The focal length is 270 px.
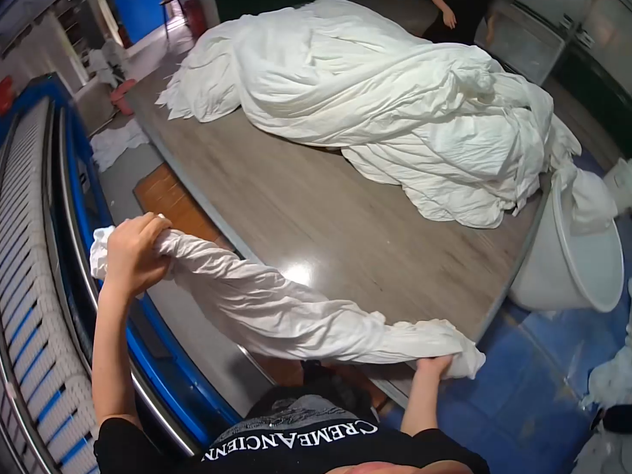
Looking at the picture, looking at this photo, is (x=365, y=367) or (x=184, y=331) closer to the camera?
(x=365, y=367)

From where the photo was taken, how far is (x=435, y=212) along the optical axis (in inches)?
36.71

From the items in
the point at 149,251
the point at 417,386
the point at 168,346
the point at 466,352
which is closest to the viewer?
the point at 149,251

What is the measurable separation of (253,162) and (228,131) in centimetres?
26.0

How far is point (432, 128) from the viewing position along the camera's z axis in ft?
2.68

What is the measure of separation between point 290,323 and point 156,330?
0.98m

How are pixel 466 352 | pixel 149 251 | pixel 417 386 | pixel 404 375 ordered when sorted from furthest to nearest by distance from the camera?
pixel 404 375, pixel 466 352, pixel 417 386, pixel 149 251

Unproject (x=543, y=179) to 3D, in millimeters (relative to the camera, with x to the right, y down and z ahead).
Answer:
(1267, -330, 1054)

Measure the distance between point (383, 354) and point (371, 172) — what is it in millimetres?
678

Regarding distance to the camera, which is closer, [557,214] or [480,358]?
[480,358]

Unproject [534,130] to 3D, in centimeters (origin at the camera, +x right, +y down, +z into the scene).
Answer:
(83.4, -41.8, 70.2)

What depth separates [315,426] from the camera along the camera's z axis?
26.6cm

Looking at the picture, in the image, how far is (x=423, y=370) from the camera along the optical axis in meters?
0.53

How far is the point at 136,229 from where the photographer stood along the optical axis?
0.29 meters

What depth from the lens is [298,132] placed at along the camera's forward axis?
1.00m

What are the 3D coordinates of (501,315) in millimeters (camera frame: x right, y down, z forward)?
(1127, 486, 1286)

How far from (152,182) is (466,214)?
1962 millimetres

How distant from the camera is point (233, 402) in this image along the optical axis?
1116 mm

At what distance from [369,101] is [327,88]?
16.3cm

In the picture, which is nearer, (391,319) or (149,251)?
(149,251)

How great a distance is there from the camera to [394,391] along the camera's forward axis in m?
0.72

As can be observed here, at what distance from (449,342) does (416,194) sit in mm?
579

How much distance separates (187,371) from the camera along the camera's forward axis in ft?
3.57
